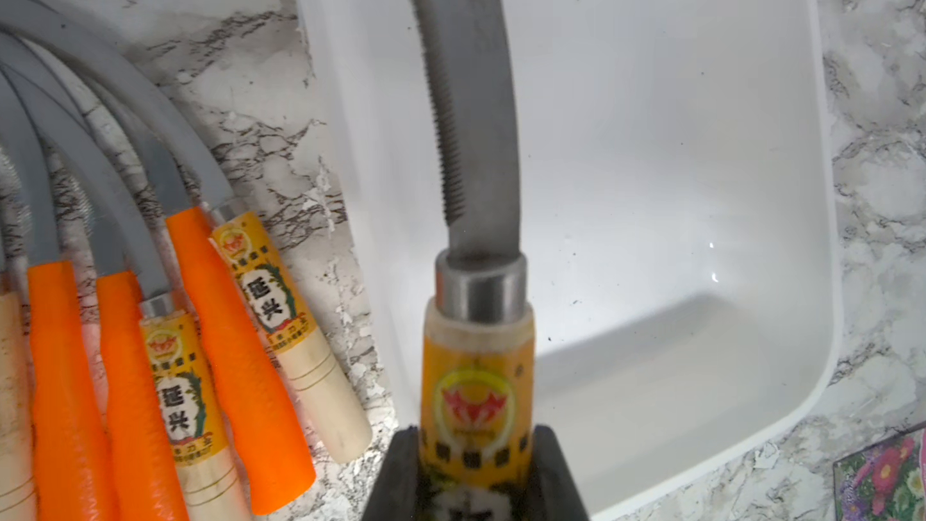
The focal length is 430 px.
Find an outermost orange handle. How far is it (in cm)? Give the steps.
Pixel: (268, 438)
Endpoints: (198, 208), (287, 503)
Size in pixels = sqrt((287 - 198)^2 + (503 - 208)^2) = 308 px
Physical size: about 14.4 cm
Depth = focal length * physical size / size in pixels = 430 * 14.4 / 308 = 20.1 cm
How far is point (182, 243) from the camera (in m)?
0.204
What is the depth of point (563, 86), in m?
0.258
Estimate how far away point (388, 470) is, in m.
0.079
